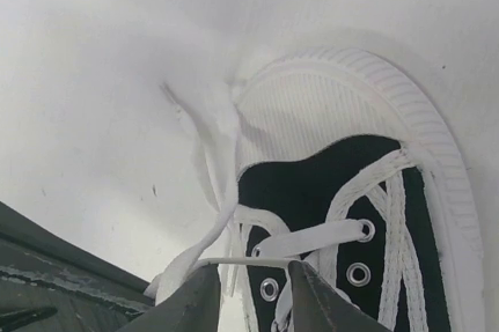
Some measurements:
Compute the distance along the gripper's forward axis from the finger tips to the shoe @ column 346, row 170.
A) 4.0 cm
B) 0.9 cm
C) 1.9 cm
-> A)
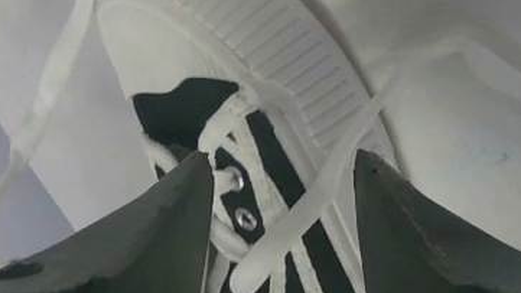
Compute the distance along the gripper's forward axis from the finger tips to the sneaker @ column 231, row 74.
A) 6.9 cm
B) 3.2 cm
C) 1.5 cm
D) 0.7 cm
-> B)
